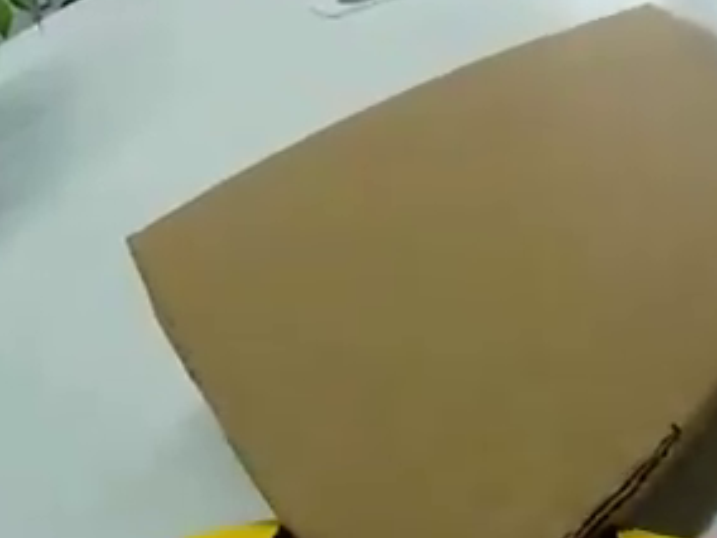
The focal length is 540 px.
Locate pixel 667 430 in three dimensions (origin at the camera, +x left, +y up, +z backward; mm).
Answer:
(-69, -37, -102)

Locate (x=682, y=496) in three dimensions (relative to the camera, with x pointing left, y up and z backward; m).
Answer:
(-0.124, -0.091, -0.167)

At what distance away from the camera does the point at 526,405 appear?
0.364 feet

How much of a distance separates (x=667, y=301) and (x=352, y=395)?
0.279ft

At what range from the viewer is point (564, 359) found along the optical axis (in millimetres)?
117

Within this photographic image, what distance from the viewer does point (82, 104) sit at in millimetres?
472

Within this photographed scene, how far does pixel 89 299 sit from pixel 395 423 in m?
0.25

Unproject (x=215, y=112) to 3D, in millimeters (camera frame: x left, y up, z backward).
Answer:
(116, 123, -400)

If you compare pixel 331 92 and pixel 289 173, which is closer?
pixel 289 173

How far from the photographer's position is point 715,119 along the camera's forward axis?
171mm

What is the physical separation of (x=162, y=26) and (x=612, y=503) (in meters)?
0.66

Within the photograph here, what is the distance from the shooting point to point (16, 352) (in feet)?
0.90

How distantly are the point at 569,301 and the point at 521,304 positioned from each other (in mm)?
13

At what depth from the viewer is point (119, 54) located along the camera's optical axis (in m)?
0.54

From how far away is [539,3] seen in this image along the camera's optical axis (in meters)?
0.47

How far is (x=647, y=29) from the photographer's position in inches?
8.85

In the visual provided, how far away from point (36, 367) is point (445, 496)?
26.3 centimetres

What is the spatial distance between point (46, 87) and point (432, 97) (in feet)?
1.82

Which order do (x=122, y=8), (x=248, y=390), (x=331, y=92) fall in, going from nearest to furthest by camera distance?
(x=248, y=390) → (x=331, y=92) → (x=122, y=8)

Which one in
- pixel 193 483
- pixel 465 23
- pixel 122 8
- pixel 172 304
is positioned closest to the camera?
pixel 172 304

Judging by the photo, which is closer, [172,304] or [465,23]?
[172,304]

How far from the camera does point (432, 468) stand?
0.343 feet

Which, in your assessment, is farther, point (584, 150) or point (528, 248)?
point (584, 150)
